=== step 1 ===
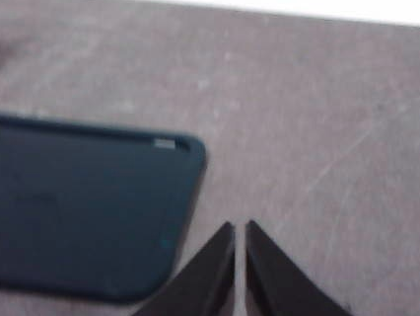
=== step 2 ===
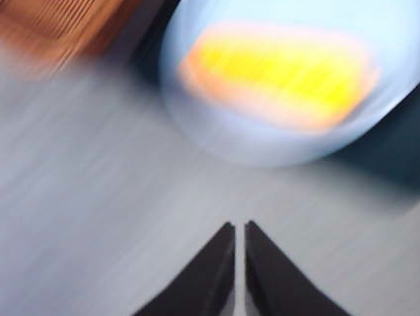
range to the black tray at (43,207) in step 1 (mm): 311
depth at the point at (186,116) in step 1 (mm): 417
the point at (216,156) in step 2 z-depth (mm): 348
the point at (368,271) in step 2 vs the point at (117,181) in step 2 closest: point at (368,271) in step 2
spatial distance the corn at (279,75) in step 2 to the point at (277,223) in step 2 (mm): 105
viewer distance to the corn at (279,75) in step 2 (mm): 302
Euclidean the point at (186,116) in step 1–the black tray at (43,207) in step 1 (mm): 157
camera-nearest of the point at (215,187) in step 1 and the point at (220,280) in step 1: point at (220,280) in step 1
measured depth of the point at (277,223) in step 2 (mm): 318
